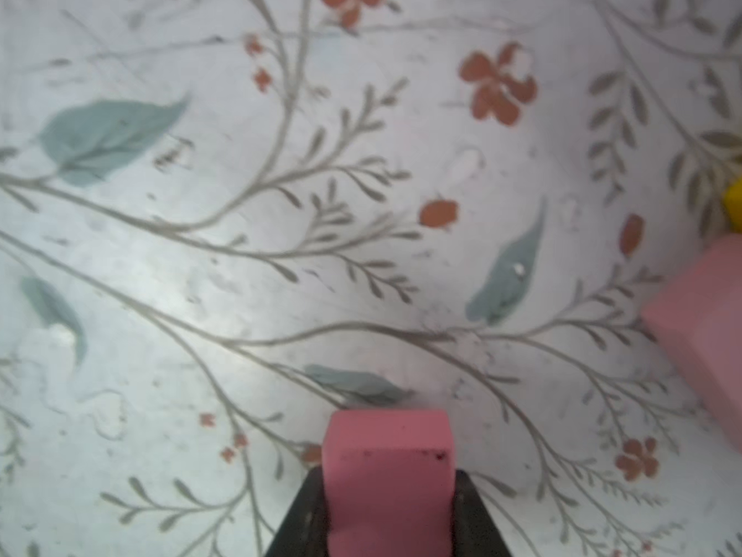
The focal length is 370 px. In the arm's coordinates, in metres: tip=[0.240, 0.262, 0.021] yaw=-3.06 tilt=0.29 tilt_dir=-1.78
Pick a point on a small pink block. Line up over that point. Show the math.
Small pink block: pixel (388, 450)
Where the gripper would land: (391, 494)
Offset right in the picture ≈ -0.002 m
Offset up in the picture ≈ 0.022 m
Picture right, in the arm's axes = (cos(yaw), sin(yaw)) = (cos(-3.06), sin(-3.06)) = (-0.997, -0.082)
Picture up, in the arm's axes = (-sin(yaw), cos(yaw)) = (0.082, -0.997)
Move = offset right × picture right + offset up × picture up = -0.002 × (-0.997, -0.082) + 0.022 × (0.082, -0.997) = (0.004, -0.022) m
New position = tip + move = (0.240, 0.262) + (0.004, -0.022) = (0.244, 0.240) m
Length of the move = √(0.004² + (-0.022)²) = 0.022 m
Lined up already (within 0.02 m)? 0.022 ≥ 0.02, so no
